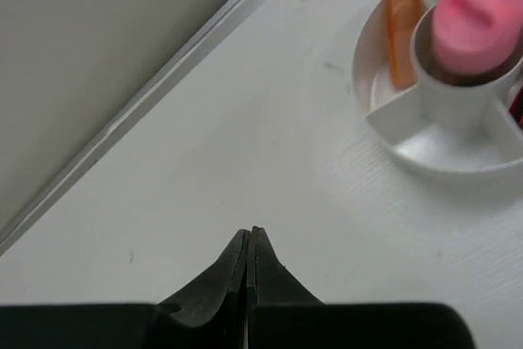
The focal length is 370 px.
[request] After a top-bottom mirror of this image, would the part of the white container seen at x=445, y=131 sit in the right or left half?
[reply] Right
[request] A puck slides from the white container seen at x=445, y=131 horizontally toward the left border of the image. Will it go over the image's central vertical line?
[reply] Yes
